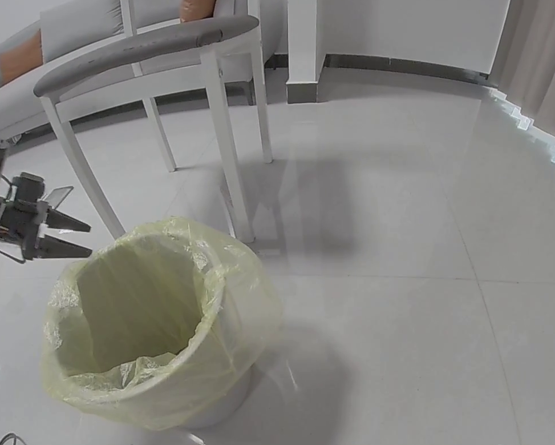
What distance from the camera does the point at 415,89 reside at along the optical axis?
62.68 inches

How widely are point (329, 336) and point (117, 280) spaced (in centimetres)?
35.6

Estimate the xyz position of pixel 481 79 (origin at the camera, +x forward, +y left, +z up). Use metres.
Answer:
(1.742, -1.320, 1.096)

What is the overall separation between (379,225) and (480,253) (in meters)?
0.26

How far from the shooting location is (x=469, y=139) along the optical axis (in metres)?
1.08

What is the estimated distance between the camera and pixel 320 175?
0.91 m

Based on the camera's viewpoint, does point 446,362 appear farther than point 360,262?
No

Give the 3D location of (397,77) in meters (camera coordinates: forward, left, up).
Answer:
(1.774, -0.701, 0.959)

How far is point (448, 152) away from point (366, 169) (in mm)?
359

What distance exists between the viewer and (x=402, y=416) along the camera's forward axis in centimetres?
36.6

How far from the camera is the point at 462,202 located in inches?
29.89

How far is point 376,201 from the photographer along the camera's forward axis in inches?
31.00

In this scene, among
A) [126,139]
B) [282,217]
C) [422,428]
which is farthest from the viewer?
[126,139]

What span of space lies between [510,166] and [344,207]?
723 mm

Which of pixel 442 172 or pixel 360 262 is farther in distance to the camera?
pixel 442 172

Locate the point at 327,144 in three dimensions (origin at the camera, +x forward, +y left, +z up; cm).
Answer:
(106.7, -16.9, 28.1)

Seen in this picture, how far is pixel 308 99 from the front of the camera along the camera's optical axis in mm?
1397

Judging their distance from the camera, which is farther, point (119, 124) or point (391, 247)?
point (119, 124)

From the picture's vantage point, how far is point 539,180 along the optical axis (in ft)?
2.79

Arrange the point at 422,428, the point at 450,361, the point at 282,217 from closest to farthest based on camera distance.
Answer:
the point at 422,428 → the point at 450,361 → the point at 282,217

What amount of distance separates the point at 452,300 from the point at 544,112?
128.6 centimetres

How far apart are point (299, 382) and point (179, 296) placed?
23.6cm

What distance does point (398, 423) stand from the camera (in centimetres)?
35.8
